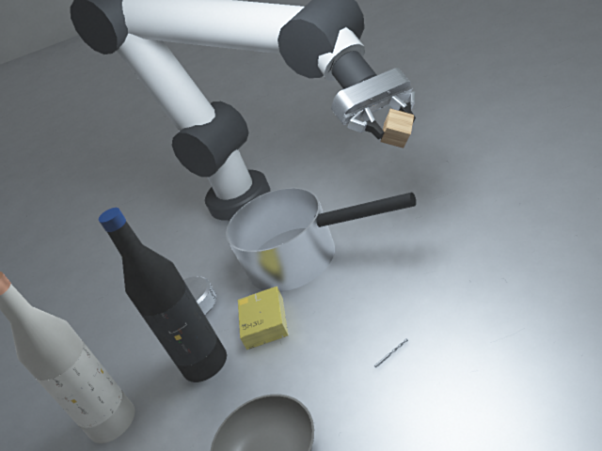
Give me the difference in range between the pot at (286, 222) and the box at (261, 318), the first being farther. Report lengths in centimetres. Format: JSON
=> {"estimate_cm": 19.3}
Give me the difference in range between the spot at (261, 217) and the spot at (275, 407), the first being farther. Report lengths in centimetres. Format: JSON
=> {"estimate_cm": 30.4}
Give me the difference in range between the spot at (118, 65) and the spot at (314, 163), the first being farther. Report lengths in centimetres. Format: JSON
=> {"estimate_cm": 110.2}
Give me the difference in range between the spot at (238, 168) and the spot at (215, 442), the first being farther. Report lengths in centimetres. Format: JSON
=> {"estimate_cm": 43.8}
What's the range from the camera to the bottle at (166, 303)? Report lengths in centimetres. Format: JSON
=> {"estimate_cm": 84.1}
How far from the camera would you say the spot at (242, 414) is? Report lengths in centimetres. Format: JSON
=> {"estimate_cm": 82.6}
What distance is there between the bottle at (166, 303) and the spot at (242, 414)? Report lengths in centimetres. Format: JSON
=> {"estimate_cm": 18.3}
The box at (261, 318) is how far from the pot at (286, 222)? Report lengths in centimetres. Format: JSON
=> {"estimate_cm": 24.7}
